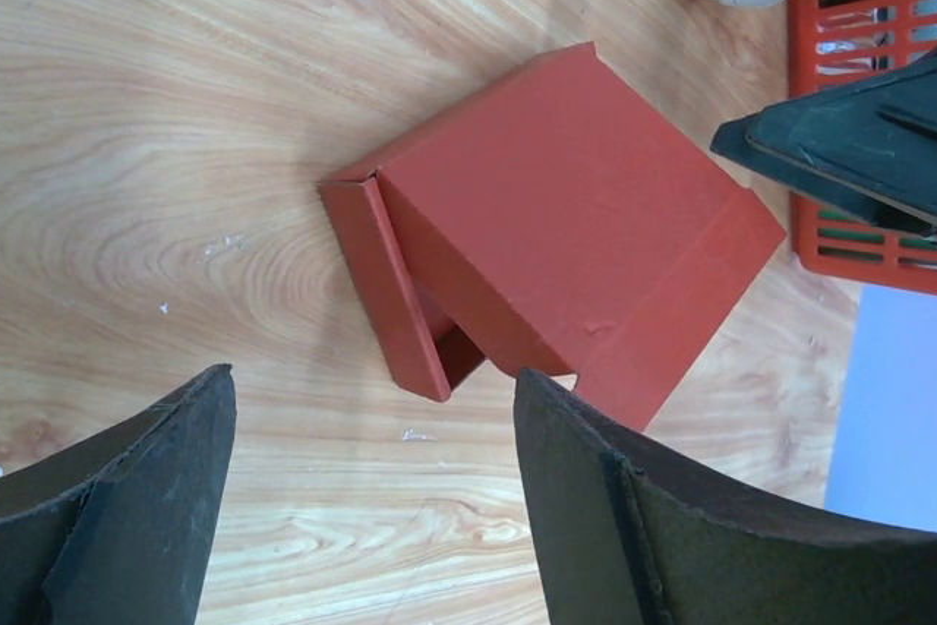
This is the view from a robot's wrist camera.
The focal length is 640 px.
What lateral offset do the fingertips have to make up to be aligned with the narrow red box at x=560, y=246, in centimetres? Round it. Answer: 6 centimeters right.
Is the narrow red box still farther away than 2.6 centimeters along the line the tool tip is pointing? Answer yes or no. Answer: Yes.
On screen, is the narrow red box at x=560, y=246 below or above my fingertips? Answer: Above.
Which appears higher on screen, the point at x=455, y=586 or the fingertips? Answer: The fingertips.
